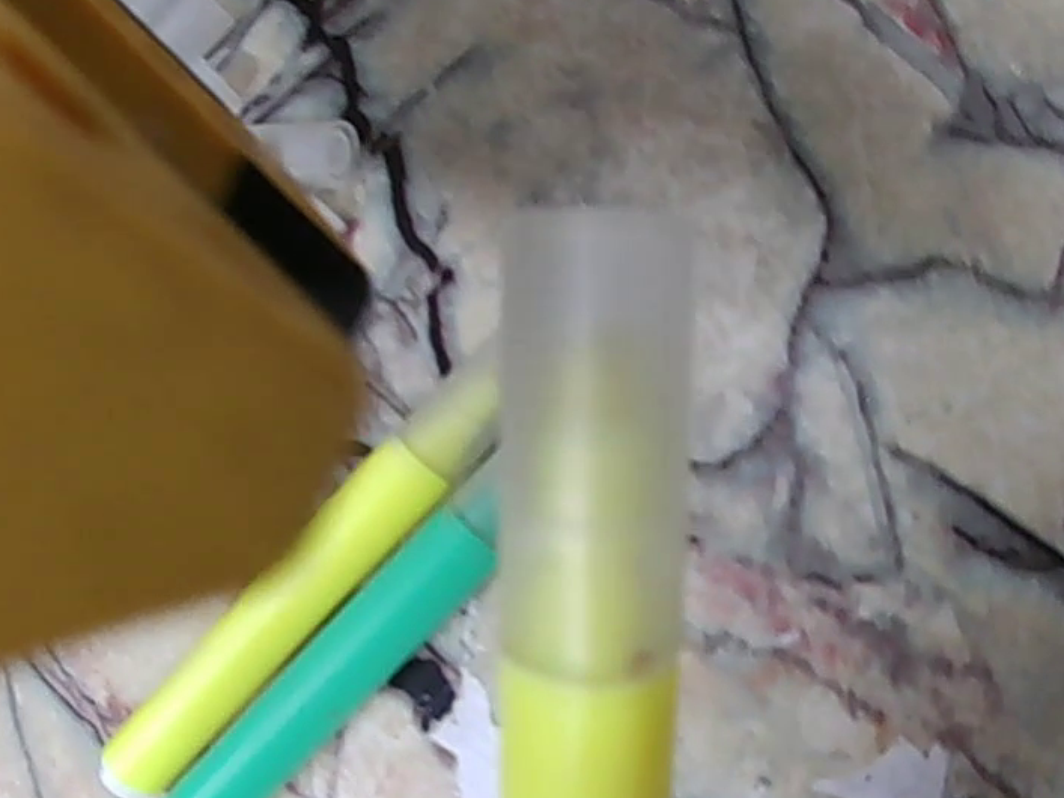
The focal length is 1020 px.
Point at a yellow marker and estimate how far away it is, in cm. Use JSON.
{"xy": [598, 316], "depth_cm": 7.3}
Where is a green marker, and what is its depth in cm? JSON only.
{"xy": [444, 563], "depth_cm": 17.4}
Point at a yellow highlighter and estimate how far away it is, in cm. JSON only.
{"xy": [444, 440], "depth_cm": 18.0}
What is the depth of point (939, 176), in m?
0.179
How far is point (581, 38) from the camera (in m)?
0.208
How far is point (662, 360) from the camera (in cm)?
7.4
